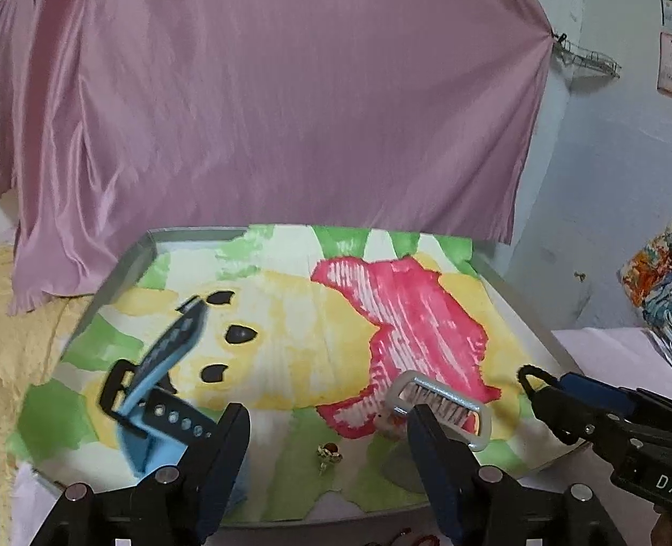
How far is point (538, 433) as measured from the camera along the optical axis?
0.587ft

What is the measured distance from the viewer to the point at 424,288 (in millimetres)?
308

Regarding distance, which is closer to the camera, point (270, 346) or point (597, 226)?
point (270, 346)

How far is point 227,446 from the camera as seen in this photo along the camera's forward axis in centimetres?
8.0

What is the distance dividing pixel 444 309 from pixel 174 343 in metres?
0.258

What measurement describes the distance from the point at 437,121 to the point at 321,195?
0.416 m

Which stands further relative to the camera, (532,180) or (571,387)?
(532,180)

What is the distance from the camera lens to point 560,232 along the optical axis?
3.612 feet

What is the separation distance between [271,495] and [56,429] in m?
0.114

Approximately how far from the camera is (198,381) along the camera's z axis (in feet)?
0.589

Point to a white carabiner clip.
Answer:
(441, 409)

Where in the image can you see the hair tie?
(530, 375)

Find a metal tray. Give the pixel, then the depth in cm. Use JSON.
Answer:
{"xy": [119, 275], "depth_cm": 22.2}

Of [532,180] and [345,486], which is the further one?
[532,180]

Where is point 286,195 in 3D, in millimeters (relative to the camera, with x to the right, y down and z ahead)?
(-131, -211, 872)

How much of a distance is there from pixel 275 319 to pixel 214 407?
89 mm

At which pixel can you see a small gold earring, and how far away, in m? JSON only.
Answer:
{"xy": [330, 453], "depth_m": 0.148}

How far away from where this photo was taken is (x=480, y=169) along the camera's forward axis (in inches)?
38.36

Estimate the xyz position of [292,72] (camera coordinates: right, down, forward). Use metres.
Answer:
(-0.106, -0.520, 0.726)

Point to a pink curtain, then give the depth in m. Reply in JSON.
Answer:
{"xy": [255, 112], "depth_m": 0.748}

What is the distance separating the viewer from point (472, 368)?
23.1 cm

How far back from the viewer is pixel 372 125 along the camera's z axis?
33.33 inches
